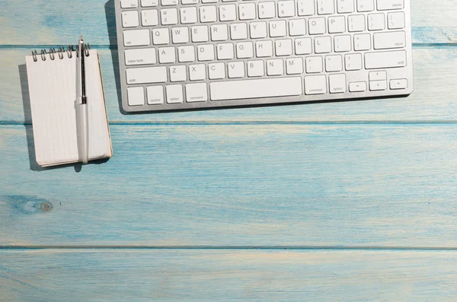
the spiral notepad estimated length: 113 mm
the white pen estimated length: 125 mm
the shift key seen at x=146, y=74 estimated length: 39 mm
the spacebar key seen at x=256, y=88 estimated length: 90 mm
the enter key seen at x=390, y=40 estimated length: 30 mm
